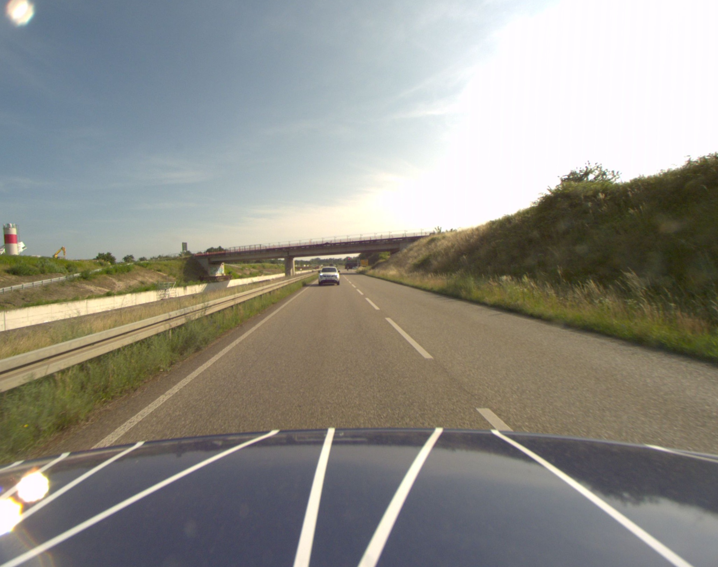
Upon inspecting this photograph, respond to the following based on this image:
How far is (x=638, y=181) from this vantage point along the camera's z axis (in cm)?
1705

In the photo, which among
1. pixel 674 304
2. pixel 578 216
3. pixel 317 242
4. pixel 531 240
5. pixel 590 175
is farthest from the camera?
pixel 317 242

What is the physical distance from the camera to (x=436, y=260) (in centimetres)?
3308

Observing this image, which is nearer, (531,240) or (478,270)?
(531,240)

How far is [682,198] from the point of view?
13.4 metres

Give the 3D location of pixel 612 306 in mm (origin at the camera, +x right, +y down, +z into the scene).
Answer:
(7087, 609, 9717)

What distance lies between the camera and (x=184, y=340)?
5.44m

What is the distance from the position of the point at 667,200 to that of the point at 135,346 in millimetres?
19327

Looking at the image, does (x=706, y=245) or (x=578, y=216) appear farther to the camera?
(x=578, y=216)

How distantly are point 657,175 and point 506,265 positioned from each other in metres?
7.65

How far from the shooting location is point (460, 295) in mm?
14938

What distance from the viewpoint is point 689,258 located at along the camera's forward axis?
10.2m

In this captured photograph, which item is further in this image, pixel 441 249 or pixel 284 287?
pixel 441 249

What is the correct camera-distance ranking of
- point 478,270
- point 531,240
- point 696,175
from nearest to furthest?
point 696,175, point 531,240, point 478,270

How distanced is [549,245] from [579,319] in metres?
11.5

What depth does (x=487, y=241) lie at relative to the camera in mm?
28629

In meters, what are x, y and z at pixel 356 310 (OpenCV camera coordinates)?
(-0.16, 1.01, 12.00)

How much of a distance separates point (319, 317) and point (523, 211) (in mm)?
23775

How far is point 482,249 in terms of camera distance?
27.7 meters

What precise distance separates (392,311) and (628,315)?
6.25 meters

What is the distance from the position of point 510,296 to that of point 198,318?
9961 millimetres

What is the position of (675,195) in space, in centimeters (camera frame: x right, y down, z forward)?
(1288, -364, 1413)

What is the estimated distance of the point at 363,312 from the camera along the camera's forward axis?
1159cm
